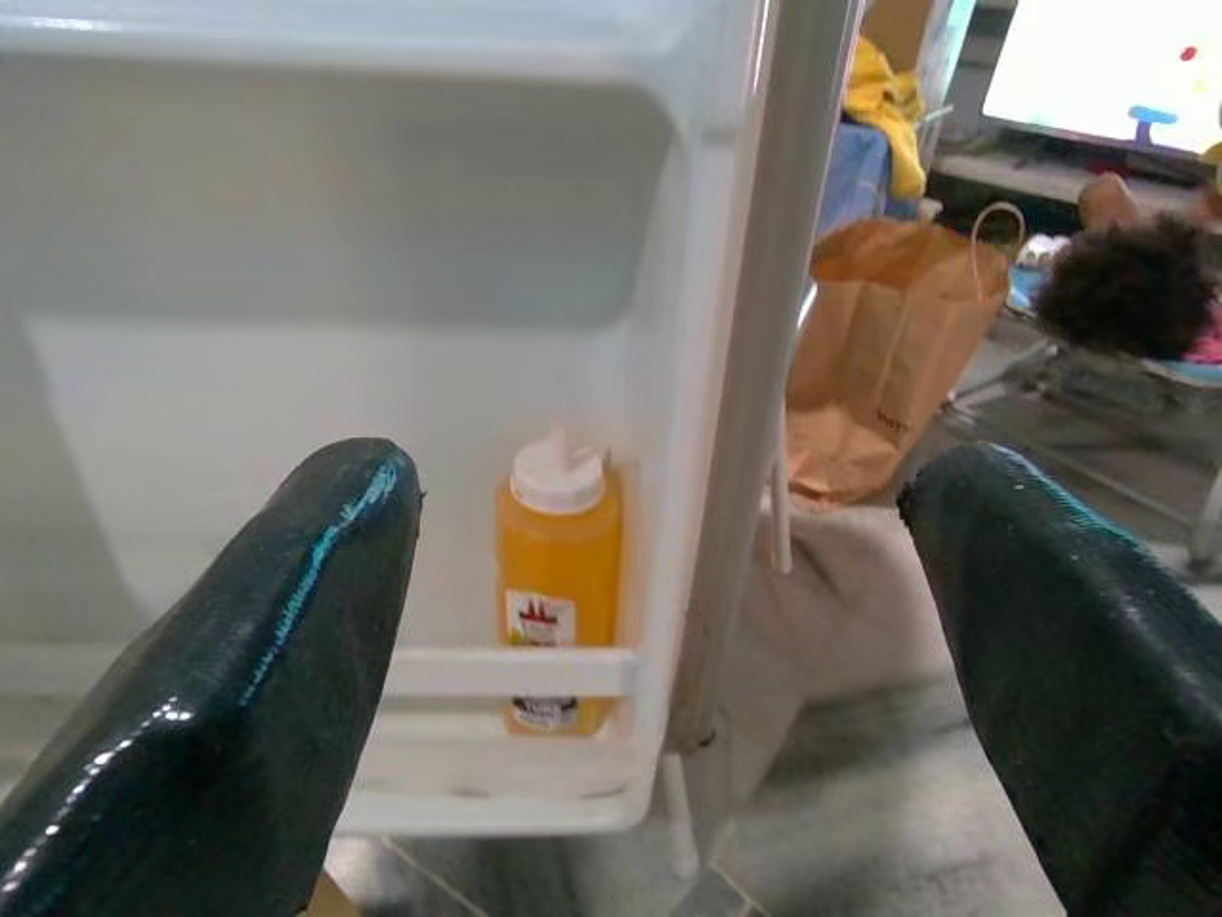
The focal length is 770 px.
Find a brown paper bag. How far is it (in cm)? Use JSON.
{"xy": [898, 365], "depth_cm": 95.4}
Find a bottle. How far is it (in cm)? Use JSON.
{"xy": [558, 575], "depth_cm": 33.3}
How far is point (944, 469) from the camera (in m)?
0.096
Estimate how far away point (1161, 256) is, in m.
0.883
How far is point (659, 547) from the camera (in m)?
0.270
